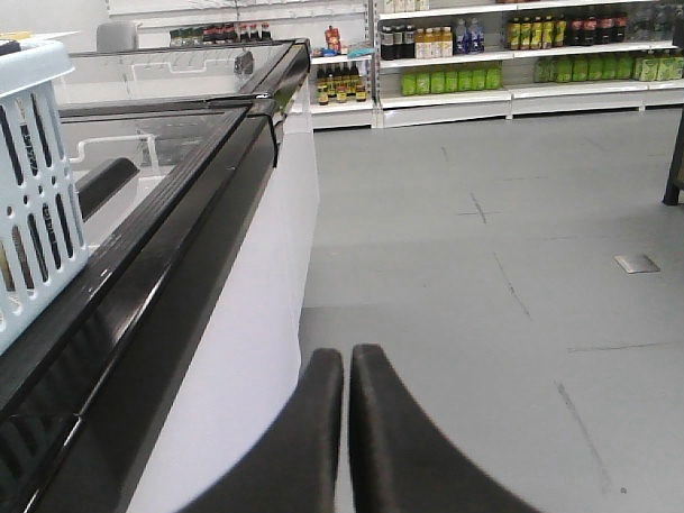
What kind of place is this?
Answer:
a shop with stocked shelves
How far must I push the gripper forward so the fingertips line up with the spot at (170, 225)? Reply in plain English.
Answer:
The spot at (170, 225): 0.341 metres.
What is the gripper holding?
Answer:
nothing
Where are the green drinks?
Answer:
on the white shelves at the back
Work out how far left or right the spot at (170, 225) is from the claw. Reply in plain English.
Answer:
0.142 metres left, approximately.
